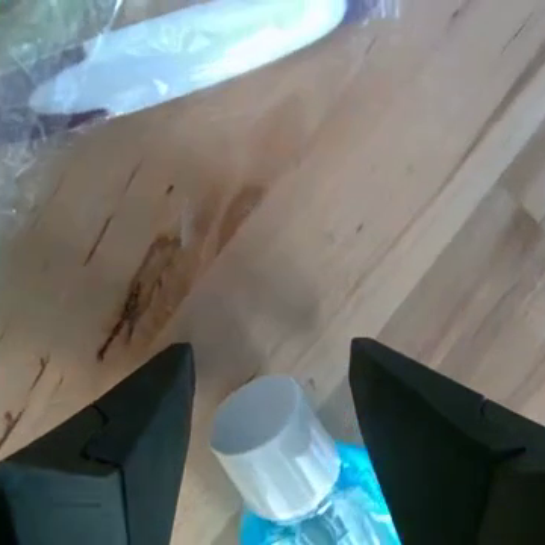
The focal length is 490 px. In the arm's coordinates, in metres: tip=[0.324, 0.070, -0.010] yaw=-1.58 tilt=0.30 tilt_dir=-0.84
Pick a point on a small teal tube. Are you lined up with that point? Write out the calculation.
Small teal tube: pixel (285, 453)
Going straight down, the gripper lands at: (279, 354)
Gap right in the image ≈ -0.005 m
Gap up in the image ≈ -0.014 m
Image right, in the arm's axes = (cos(yaw), sin(yaw)) = (cos(-1.58), sin(-1.58)) = (-0.009, -1.000)
Image up, in the arm's axes = (-sin(yaw), cos(yaw)) = (1.000, -0.009)
Move = gap right × image right + gap up × image up = -0.005 × (-0.009, -1.000) + (-0.014) × (1.000, -0.009) = (-0.014, 0.005) m
New position = tip + move = (0.324, 0.070) + (-0.014, 0.005) = (0.310, 0.075) m
Distance to move = √((-0.014)² + 0.005²) = 0.015 m
Lined up (within 0.02 m)? 0.015 < 0.02, so yes
